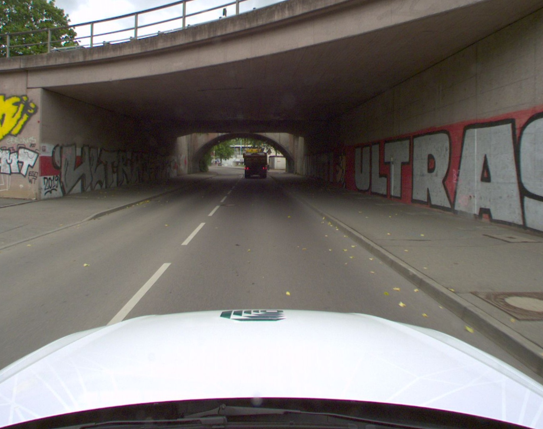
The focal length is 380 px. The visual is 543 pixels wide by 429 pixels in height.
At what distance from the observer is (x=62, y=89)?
14.7 meters

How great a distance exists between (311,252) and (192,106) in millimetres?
15387

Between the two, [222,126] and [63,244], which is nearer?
[63,244]

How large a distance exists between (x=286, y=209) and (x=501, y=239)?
713cm

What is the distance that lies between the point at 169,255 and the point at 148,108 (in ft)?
53.3

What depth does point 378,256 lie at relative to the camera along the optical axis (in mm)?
6775

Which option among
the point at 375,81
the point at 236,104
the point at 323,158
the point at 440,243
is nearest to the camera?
the point at 440,243

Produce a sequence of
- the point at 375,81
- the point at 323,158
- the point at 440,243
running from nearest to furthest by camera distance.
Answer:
the point at 440,243
the point at 375,81
the point at 323,158

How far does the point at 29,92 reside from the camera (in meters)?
14.2

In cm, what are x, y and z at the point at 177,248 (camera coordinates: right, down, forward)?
(-181, 63, 742)

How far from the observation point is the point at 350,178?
22429 mm

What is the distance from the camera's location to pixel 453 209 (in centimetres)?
1117

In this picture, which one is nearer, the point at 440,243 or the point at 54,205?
the point at 440,243

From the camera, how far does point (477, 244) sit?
7.29m

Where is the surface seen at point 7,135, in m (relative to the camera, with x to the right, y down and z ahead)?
(-10.64, -3.10, 14.57)

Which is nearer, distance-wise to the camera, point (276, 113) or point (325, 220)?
point (325, 220)

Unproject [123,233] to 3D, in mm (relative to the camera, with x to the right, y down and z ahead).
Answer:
(-3516, 430, 9033)

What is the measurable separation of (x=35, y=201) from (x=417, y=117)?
14461mm

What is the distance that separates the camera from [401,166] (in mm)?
14890

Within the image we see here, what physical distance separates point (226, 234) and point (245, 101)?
11.2 meters

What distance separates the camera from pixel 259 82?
13909 millimetres

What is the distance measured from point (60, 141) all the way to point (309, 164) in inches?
1042

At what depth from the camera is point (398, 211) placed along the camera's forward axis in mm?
12194
